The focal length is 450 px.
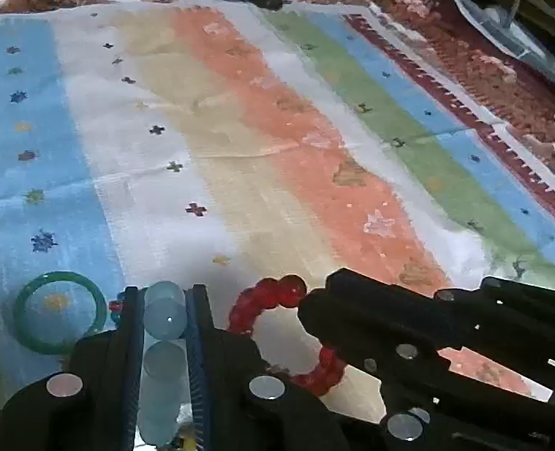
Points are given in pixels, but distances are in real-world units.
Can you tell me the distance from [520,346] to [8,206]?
39.9cm

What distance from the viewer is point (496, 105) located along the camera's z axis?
0.806 meters

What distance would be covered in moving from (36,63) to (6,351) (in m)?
0.407

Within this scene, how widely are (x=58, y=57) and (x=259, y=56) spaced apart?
0.299 m

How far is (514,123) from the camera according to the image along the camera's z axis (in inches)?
30.47

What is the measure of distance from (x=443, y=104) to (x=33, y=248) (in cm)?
68.6

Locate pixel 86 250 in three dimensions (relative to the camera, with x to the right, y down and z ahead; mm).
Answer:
(-159, 22, 353)

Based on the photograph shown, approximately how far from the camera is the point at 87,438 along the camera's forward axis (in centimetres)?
6.7

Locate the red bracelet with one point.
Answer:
[273, 295]

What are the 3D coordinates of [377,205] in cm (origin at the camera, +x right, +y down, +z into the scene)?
(11.3, -2.1, 49.8)

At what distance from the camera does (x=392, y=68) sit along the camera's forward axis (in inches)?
30.78

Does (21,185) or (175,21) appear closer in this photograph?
(21,185)

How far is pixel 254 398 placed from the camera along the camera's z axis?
79 mm

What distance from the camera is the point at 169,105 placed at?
512 mm

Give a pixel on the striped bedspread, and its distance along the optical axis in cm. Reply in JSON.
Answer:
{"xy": [83, 120], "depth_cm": 45.5}

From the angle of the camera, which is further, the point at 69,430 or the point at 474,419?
the point at 474,419

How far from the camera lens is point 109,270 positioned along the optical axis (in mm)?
348

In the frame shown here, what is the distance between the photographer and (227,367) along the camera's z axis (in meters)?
0.090
